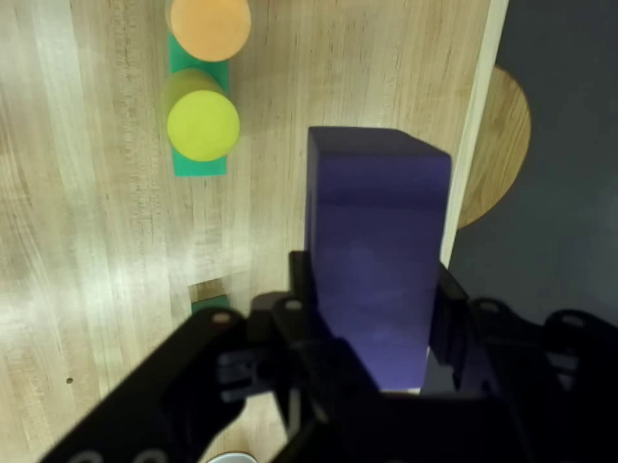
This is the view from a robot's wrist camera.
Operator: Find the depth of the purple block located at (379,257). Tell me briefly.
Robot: 14.7 centimeters or so.
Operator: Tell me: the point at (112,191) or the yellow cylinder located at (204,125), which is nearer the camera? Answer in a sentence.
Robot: The yellow cylinder located at (204,125) is the nearer one.
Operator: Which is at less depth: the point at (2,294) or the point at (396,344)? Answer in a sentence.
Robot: The point at (396,344) is nearer the lens.
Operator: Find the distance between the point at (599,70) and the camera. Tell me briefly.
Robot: Approximately 170.7 centimeters.
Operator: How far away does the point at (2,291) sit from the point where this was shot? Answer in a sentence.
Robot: The point at (2,291) sits about 40.9 centimeters away.
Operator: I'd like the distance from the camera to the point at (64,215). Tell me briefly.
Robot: Maybe 39.7 centimeters.
